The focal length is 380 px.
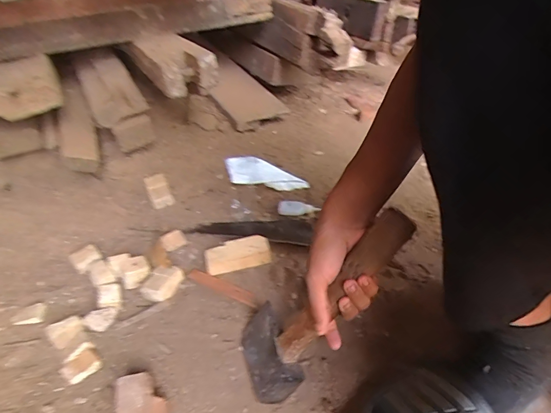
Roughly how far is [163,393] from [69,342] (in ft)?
0.53

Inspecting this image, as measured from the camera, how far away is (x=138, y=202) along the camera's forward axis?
74.1 cm

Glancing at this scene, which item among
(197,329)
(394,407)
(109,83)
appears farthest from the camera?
(109,83)

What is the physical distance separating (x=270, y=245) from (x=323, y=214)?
0.846 feet

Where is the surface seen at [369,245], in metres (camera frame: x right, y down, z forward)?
(0.095, 0.040, 0.385)

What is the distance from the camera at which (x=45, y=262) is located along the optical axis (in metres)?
0.63

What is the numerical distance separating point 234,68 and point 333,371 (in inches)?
31.47

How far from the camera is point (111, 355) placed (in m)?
0.51

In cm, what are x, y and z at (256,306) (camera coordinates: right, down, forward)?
(-2.9, 15.0, 57.0)

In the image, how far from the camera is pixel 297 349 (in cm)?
42.8

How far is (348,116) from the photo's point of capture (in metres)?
1.08

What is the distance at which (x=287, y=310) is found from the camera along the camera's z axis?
1.840 ft

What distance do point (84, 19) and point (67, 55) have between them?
0.10 metres

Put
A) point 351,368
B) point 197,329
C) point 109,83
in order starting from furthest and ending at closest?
point 109,83 > point 197,329 > point 351,368

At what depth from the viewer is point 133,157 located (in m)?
0.81

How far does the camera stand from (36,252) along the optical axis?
0.64 meters

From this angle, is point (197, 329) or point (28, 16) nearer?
point (197, 329)

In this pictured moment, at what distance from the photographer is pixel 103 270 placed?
595 millimetres

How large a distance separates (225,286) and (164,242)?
136 mm

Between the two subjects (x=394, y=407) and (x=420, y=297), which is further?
(x=420, y=297)

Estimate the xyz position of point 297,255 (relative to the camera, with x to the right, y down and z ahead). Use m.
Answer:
(0.037, 0.084, 0.643)

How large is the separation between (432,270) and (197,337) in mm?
375
